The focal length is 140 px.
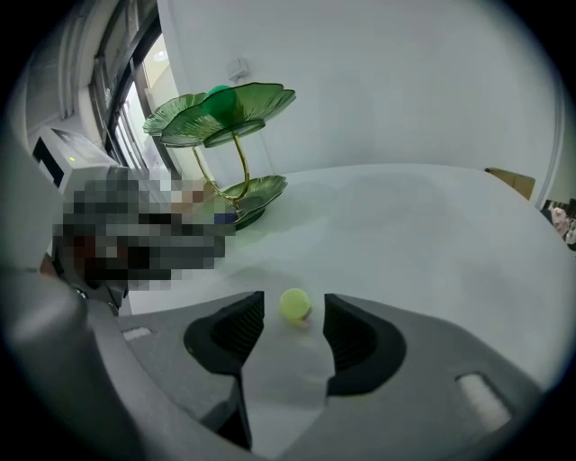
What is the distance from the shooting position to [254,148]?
57.2cm

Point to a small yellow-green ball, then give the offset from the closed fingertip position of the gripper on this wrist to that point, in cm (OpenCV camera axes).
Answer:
(294, 306), offset (1.2, 1.4, -0.1)

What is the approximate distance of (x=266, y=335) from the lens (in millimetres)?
101

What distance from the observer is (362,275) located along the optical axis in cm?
12.1

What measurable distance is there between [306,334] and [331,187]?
28.7cm

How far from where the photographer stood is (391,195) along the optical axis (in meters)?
0.209

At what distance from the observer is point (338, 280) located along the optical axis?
0.411ft

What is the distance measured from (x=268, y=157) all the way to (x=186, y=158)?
1150 mm

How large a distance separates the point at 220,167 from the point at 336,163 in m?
0.605

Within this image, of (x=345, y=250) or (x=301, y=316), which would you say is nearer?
(x=301, y=316)

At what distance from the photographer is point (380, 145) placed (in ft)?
1.361

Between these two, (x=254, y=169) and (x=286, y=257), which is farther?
(x=254, y=169)

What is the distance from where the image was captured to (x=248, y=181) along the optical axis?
22.8 centimetres

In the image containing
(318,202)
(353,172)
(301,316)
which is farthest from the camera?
(353,172)

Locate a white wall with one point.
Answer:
[406, 91]

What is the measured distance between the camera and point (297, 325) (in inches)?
4.04

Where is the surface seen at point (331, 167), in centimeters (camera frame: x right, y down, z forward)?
(18.2, -25.8, 53.1)

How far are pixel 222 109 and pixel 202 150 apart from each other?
738 millimetres

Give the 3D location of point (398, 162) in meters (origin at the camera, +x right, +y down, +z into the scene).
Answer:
(0.441, -0.263, 0.426)
